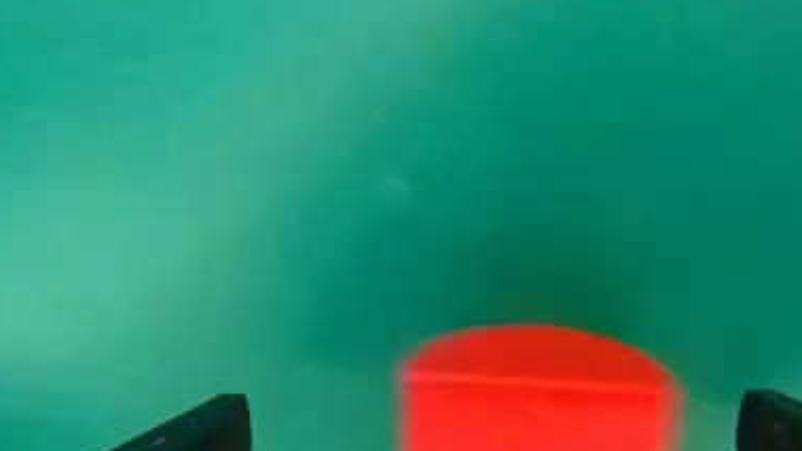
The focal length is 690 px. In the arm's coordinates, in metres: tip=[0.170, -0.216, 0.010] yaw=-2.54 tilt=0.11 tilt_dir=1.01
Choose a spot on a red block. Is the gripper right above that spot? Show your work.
Red block: pixel (538, 405)
Going straight down, the gripper lands at: (487, 426)
Gap right in the image ≈ 0.007 m
Gap up in the image ≈ 0.011 m
Image right, in the arm's axes = (cos(yaw), sin(yaw)) = (cos(-2.54), sin(-2.54)) = (-0.824, -0.566)
Image up, in the arm's axes = (-sin(yaw), cos(yaw)) = (0.566, -0.824)
Move = gap right * image right + gap up * image up = 0.007 * (-0.824, -0.566) + 0.011 * (0.566, -0.824) = (0.000, -0.013) m
Goal = tip + move = (0.170, -0.216) + (0.000, -0.013) = (0.170, -0.229) m
Length of the move = sqrt(0.000^2 + (-0.013)^2) = 0.013 m
Lined up (within 0.02 m)? 0.013 < 0.02, so yes
